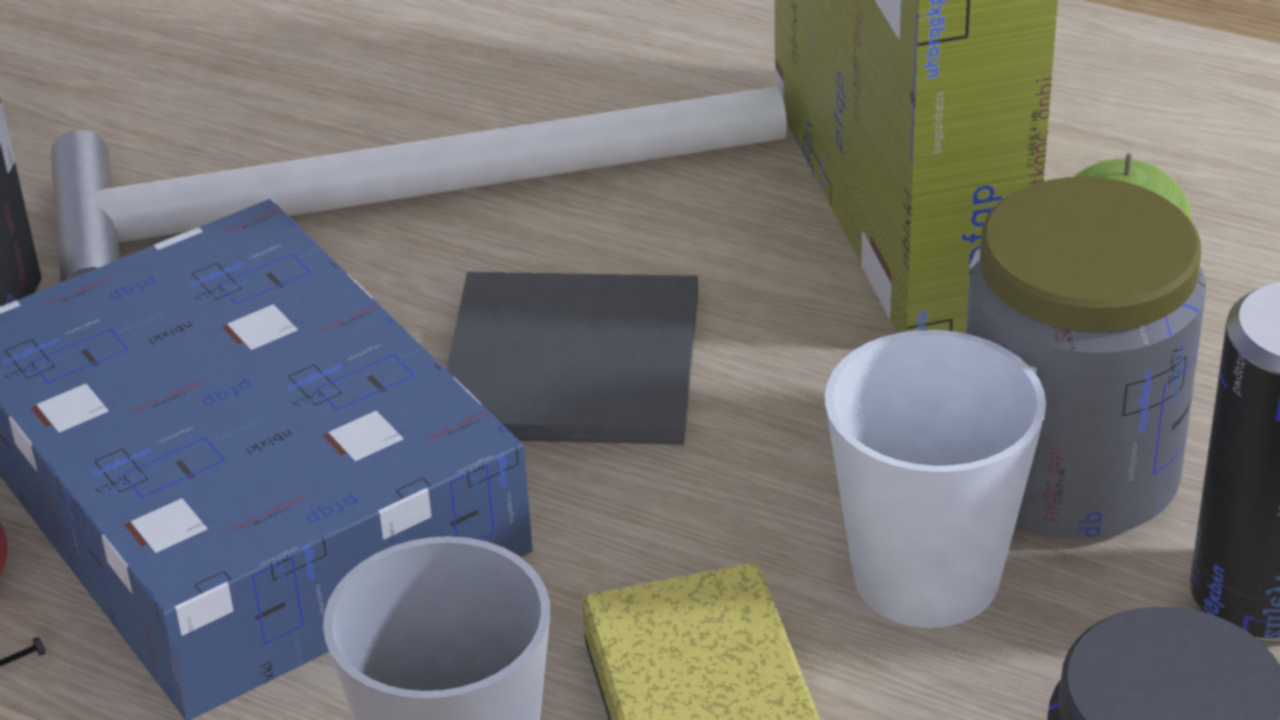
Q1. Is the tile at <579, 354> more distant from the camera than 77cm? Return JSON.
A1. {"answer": true}

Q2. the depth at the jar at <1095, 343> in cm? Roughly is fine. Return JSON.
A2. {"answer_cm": 93}

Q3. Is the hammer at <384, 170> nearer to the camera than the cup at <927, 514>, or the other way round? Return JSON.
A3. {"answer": "cup"}

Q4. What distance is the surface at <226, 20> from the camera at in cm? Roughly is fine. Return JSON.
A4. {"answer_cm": 132}

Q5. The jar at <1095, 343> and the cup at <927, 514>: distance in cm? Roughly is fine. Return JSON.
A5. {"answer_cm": 9}

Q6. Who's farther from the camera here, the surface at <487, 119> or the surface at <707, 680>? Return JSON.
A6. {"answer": "surface at <487, 119>"}

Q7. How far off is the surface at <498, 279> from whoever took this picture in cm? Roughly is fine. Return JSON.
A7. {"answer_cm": 113}

